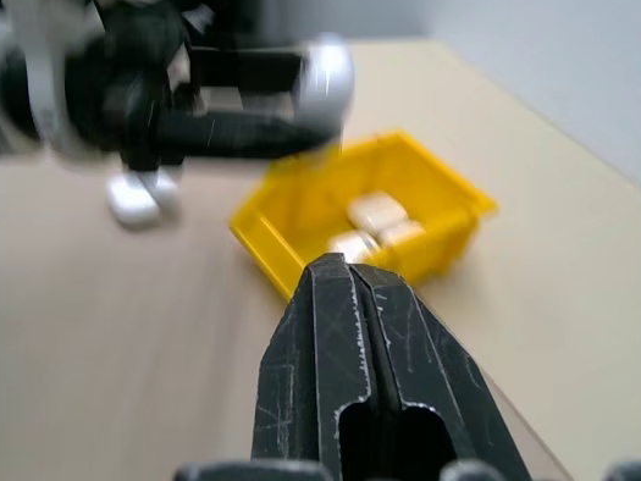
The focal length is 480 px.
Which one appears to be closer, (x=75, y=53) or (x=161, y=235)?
(x=75, y=53)

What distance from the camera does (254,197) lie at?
0.350m

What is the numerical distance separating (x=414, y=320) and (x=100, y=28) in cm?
19.3

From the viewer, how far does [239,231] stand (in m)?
0.356

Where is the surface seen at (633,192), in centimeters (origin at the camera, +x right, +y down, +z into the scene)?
(39.3, -6.0, 60.6)

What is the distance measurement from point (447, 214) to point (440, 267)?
0.153ft

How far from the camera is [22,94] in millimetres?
202

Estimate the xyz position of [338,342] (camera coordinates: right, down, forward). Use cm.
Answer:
(0.2, 1.4, 6.5)

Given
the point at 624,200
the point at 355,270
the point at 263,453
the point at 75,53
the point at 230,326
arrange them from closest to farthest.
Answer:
the point at 263,453
the point at 355,270
the point at 75,53
the point at 230,326
the point at 624,200

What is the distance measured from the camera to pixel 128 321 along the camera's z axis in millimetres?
331

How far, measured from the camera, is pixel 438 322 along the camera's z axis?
0.071 meters

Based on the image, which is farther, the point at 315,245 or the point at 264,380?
the point at 315,245

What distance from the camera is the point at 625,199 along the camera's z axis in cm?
58.1

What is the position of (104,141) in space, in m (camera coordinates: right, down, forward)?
(-0.089, -0.041, 0.198)

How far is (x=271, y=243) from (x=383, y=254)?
0.263ft

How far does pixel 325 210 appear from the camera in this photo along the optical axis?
1.330 feet

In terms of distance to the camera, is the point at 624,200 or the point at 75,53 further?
the point at 624,200

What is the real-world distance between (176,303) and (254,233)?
0.251 ft

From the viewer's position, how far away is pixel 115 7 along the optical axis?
0.673 feet

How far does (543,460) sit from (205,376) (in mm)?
236

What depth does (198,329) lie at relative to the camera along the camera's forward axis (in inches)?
13.35

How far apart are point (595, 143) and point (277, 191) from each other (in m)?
0.472

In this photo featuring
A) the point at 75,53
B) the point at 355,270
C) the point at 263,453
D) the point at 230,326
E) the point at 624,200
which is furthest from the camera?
the point at 624,200
